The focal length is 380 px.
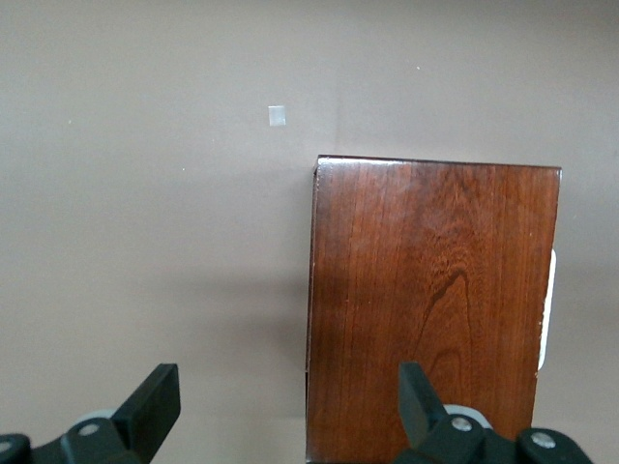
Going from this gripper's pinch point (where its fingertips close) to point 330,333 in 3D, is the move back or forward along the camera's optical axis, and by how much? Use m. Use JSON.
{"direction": "forward", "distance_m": 0.237}

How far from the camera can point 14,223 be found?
582mm

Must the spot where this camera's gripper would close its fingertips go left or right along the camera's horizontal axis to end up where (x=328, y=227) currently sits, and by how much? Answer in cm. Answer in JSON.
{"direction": "right", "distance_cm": 2.7}

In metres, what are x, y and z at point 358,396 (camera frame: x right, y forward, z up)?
(0.050, 0.411, -0.177)

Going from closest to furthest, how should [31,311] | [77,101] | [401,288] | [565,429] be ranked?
[401,288] < [77,101] < [31,311] < [565,429]

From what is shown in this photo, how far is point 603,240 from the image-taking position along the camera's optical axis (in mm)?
613

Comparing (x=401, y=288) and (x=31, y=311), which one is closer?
(x=401, y=288)

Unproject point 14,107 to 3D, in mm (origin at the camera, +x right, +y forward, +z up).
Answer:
(-449, 561, 194)

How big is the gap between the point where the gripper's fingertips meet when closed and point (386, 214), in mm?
254

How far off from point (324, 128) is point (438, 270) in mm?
296

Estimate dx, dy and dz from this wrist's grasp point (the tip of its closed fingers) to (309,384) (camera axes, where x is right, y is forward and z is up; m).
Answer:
(0.006, 0.246, -0.100)

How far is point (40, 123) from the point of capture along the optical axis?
56.5cm

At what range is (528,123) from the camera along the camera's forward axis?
0.587 metres

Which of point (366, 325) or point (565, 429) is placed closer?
point (366, 325)

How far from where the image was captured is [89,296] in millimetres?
599

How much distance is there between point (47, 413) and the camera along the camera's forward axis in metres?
0.620

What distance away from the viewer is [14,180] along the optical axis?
574mm

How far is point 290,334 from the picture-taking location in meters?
0.617

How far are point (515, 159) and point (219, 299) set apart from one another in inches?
20.66

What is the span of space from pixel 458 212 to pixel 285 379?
40.6 cm

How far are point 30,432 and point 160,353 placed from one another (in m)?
0.258

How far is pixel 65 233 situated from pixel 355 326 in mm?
484

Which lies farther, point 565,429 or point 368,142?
point 565,429

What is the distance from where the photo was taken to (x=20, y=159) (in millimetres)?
570

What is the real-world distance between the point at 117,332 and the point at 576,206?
77.7 cm

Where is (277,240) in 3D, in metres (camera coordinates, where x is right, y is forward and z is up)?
(-0.056, 0.597, -0.006)

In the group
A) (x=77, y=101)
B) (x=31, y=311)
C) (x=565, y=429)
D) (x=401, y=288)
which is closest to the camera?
(x=401, y=288)
